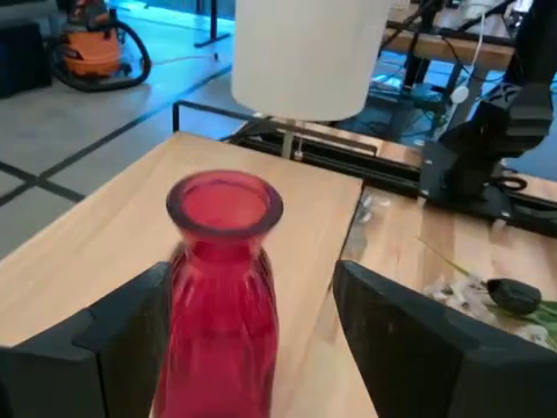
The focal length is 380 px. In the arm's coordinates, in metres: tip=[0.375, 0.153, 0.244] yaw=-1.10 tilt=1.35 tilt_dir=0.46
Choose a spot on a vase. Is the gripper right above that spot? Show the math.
Vase: pixel (221, 279)
Going straight down, the gripper lands at: (245, 362)
Gap right in the image ≈ -0.010 m
Gap up in the image ≈ 0.009 m
Image right, in the arm's axes = (cos(yaw), sin(yaw)) = (cos(-1.10), sin(-1.10)) = (0.454, -0.891)
Image up, in the arm's axes = (-sin(yaw), cos(yaw)) = (0.891, 0.454)
Move = gap right · image right + gap up · image up = -0.010 · (0.454, -0.891) + 0.009 · (0.891, 0.454) = (0.003, 0.013) m
Target = tip + move = (0.375, 0.153) + (0.003, 0.013) = (0.378, 0.166) m
Length of the move = √(0.003² + 0.013²) = 0.013 m
Lined up (within 0.02 m)? 0.013 < 0.02, so yes
